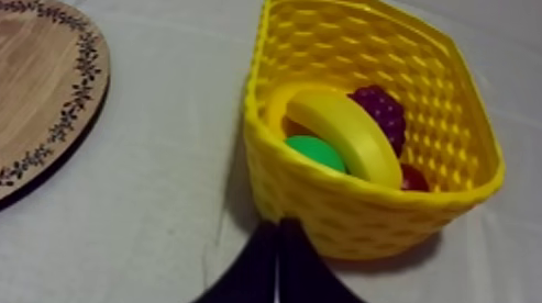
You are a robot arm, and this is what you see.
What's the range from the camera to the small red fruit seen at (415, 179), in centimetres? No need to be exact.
31 cm
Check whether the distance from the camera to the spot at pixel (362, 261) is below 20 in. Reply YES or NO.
YES
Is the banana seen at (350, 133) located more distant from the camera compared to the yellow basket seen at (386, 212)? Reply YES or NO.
YES
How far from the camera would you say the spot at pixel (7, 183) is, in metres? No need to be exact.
0.27 m
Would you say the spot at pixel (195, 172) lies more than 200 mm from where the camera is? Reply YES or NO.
YES
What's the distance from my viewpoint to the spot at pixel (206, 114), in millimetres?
368 mm
